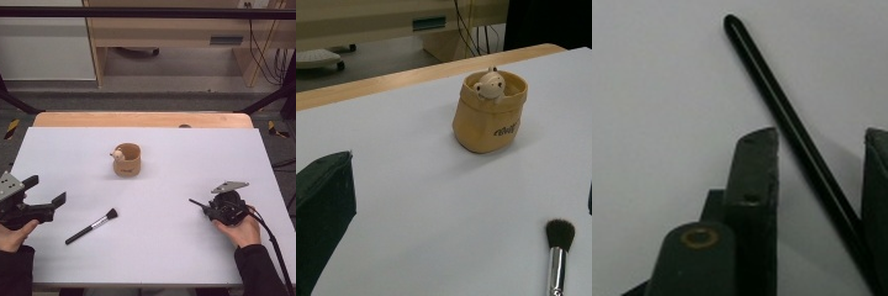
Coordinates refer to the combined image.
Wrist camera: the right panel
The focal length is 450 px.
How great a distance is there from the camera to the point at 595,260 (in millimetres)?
112

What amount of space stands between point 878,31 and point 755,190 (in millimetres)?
77

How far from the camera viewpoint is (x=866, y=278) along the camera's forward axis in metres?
0.103

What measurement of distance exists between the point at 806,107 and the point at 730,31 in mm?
31

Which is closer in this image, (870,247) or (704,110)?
(870,247)

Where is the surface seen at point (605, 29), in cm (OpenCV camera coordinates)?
(-3.9, -3.5, 13.5)

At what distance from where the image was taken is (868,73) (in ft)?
0.397

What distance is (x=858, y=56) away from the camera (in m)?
0.123

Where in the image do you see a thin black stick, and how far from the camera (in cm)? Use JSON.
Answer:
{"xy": [782, 103], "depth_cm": 11.8}

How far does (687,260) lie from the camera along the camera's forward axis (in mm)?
63

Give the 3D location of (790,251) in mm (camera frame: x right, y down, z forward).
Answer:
(12, 25, 107)

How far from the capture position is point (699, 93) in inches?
4.90

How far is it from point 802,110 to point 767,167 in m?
0.044

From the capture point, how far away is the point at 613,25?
13.5 centimetres

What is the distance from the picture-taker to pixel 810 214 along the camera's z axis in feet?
0.359

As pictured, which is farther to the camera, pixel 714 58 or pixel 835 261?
pixel 714 58

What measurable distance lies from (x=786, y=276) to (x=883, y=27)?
0.245 ft
